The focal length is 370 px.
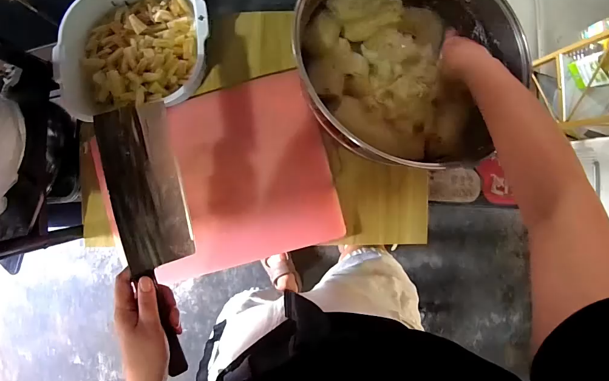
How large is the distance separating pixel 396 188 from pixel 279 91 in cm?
24.4

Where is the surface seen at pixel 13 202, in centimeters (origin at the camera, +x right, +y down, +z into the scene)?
(-47.1, 0.1, 47.3)

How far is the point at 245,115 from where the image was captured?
576mm

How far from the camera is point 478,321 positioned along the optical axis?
4.095 ft

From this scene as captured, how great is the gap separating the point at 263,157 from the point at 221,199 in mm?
91

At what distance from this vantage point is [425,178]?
59.2 centimetres

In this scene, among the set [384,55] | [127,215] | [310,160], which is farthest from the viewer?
[310,160]

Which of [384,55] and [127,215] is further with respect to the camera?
[384,55]

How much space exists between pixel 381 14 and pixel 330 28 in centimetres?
8.0

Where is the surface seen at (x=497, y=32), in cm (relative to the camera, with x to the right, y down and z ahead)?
(28.1, -24.1, 46.2)

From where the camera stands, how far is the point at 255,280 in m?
1.250

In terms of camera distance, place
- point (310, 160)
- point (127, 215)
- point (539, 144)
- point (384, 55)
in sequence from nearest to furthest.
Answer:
point (539, 144) < point (127, 215) < point (384, 55) < point (310, 160)

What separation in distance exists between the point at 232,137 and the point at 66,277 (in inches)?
41.94

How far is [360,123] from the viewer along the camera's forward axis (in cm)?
50.8

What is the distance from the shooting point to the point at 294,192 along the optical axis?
1.900ft

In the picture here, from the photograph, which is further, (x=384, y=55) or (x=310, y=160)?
(x=310, y=160)

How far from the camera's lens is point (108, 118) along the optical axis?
0.338 meters

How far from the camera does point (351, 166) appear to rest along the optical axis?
0.600 m

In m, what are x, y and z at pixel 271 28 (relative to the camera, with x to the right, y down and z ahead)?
(-0.054, -0.278, 0.592)

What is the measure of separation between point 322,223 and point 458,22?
375mm

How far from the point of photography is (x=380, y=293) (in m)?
0.551

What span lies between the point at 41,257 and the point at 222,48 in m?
1.145
